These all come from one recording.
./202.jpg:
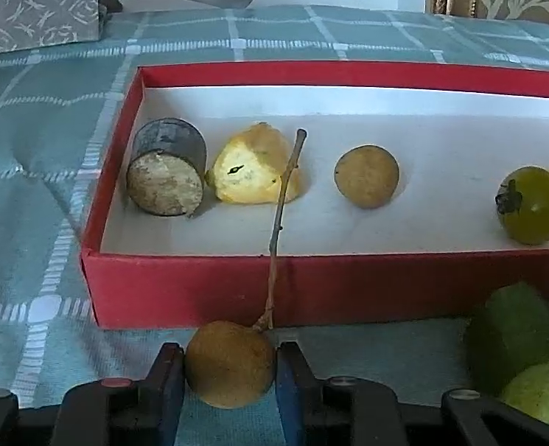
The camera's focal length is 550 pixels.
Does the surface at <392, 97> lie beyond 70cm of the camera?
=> no
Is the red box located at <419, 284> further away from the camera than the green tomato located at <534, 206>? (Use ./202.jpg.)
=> no
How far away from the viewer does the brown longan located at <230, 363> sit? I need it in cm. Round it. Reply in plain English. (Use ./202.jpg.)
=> Maybe 14cm.
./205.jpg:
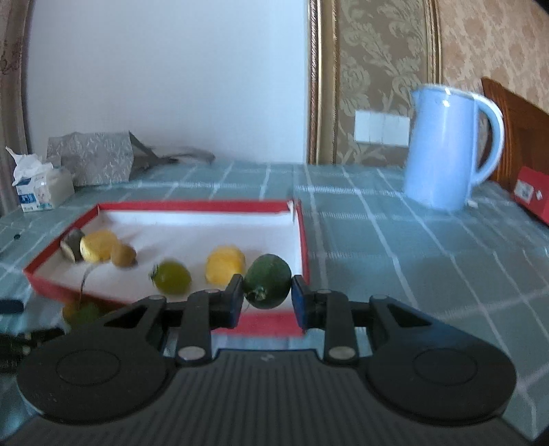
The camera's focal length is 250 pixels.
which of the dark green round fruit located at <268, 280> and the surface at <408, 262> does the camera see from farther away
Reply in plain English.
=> It's the surface at <408, 262>.
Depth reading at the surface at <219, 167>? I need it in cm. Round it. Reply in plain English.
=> Close to 61cm.
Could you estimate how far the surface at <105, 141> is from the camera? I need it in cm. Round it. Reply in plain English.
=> It's roughly 49cm from the lens.
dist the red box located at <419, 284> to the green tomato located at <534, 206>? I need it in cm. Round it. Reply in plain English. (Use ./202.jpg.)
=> About 8cm apart.
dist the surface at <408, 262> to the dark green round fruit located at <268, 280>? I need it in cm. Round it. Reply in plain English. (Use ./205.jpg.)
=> I'd say 23cm.
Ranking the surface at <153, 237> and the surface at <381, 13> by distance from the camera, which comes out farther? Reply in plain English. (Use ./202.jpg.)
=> The surface at <381, 13> sits farther back.
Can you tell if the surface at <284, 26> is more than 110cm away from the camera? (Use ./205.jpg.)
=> no
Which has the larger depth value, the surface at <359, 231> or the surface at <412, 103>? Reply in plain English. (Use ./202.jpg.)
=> That's the surface at <412, 103>.
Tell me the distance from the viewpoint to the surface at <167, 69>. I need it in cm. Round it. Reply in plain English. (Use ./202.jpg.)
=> It's about 33cm away.
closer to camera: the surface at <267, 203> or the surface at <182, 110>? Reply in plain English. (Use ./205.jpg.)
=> That's the surface at <267, 203>.
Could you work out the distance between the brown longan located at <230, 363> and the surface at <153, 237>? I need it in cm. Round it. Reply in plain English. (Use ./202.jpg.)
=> That's roughly 10cm.
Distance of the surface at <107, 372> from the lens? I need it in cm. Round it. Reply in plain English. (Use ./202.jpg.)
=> Its depth is about 17cm.
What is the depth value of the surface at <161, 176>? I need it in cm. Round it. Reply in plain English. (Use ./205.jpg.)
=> 55cm.
